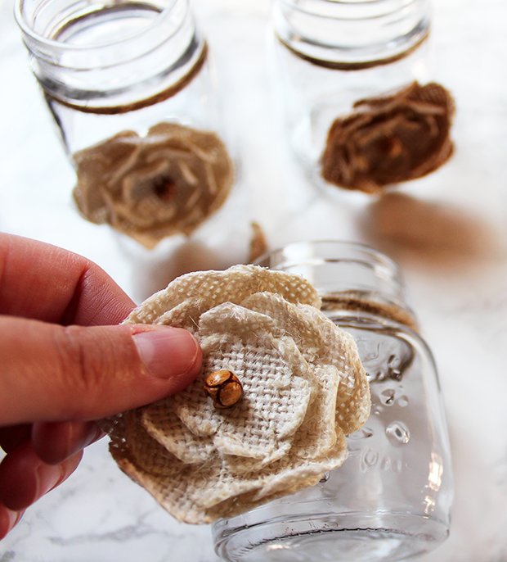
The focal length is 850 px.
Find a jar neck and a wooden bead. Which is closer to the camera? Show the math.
Jar neck: pixel (347, 277), depth: about 31.0 cm
Wooden bead: pixel (223, 388), depth: about 22.2 cm
Depths: 22.2 < 31.0
Closer to the camera: wooden bead
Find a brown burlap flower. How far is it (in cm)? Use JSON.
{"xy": [154, 180], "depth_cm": 33.7}
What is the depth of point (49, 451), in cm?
25.8
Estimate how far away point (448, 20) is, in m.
0.448
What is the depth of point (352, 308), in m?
0.289
